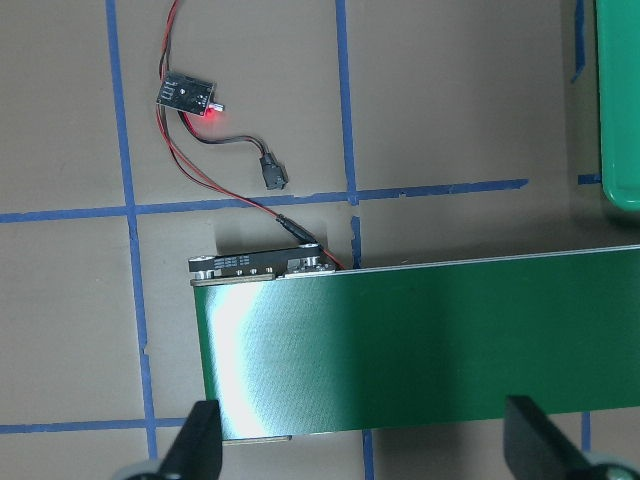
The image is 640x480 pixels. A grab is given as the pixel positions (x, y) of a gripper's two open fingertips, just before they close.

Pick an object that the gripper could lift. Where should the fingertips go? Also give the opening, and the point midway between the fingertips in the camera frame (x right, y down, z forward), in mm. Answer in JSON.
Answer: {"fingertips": [[185, 123], [199, 70]], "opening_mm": 57, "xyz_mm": [-136, -151, 485]}

